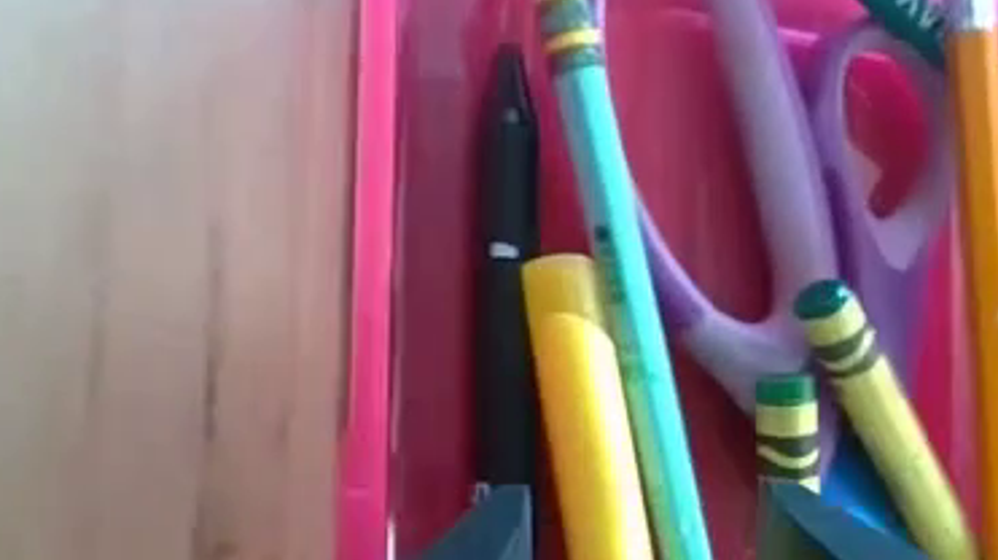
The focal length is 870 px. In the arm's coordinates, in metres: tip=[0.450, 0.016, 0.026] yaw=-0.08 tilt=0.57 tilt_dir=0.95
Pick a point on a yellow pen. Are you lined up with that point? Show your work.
Yellow pen: pixel (582, 502)
Going straight down, the gripper lands at: (611, 519)
Offset right in the image: about -0.004 m
Offset up in the image: about 0.002 m
Image right, in the arm's axes = (cos(yaw), sin(yaw)) = (cos(-0.08), sin(-0.08)) = (0.997, -0.080)
Image up, in the arm's axes = (-sin(yaw), cos(yaw)) = (0.080, 0.997)
Move = offset right * image right + offset up * image up = -0.004 * (0.997, -0.080) + 0.002 * (0.080, 0.997) = (-0.004, 0.002) m
New position = tip + move = (0.450, 0.016) + (-0.004, 0.002) = (0.446, 0.018) m
Distance to move = sqrt((-0.004)^2 + 0.002^2) = 0.004 m
Lined up (within 0.02 m)? 0.004 < 0.02, so yes
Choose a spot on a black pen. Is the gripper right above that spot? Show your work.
Black pen: pixel (504, 259)
Going straight down, the gripper lands at: (611, 519)
Offset right in the image: about -0.014 m
Offset up in the image: about 0.036 m
Image right, in the arm's axes = (cos(yaw), sin(yaw)) = (cos(-0.08), sin(-0.08)) = (0.997, -0.080)
Image up, in the arm's axes = (-sin(yaw), cos(yaw)) = (0.080, 0.997)
Move = offset right * image right + offset up * image up = -0.014 * (0.997, -0.080) + 0.036 * (0.080, 0.997) = (-0.011, 0.037) m
New position = tip + move = (0.450, 0.016) + (-0.011, 0.037) = (0.439, 0.053) m
Distance to move = sqrt((-0.011)^2 + 0.037^2) = 0.039 m
Lined up (within 0.02 m)? 0.039 >= 0.02, so no
